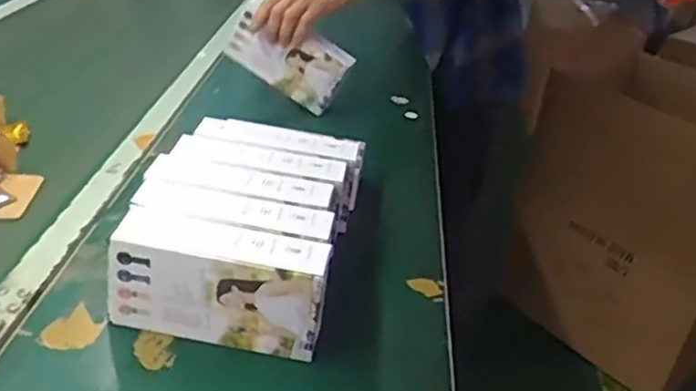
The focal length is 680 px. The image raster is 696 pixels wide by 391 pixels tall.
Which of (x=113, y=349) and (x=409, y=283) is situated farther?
(x=409, y=283)

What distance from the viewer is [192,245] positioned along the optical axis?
589mm

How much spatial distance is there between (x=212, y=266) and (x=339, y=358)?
14.9cm

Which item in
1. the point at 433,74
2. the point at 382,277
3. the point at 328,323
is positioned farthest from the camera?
the point at 433,74

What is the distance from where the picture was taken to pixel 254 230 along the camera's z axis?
2.055 ft

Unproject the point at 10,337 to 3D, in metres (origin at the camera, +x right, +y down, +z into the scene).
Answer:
(-0.299, 0.126, 0.603)

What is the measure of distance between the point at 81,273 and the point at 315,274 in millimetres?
270

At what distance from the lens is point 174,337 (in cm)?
62.6

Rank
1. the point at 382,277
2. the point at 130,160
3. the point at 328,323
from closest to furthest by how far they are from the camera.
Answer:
1. the point at 328,323
2. the point at 382,277
3. the point at 130,160

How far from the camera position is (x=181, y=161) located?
69.8 cm

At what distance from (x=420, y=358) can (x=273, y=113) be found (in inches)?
22.01

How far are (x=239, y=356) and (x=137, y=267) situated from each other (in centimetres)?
12.2

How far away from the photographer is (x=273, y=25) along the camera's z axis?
1.005 meters

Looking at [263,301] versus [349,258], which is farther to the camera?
[349,258]

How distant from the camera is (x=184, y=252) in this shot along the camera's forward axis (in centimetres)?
58.4

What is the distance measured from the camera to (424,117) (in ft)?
3.720

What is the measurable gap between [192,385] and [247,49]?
61.1cm

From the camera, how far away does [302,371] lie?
0.616 metres

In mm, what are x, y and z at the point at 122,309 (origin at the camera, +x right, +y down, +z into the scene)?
(-204, 103, 619)

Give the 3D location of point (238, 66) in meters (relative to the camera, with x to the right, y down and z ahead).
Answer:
(-0.172, -0.203, 1.076)

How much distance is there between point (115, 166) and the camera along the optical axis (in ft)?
2.877

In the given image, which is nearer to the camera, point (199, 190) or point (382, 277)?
point (199, 190)

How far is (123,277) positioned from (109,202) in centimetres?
22.5
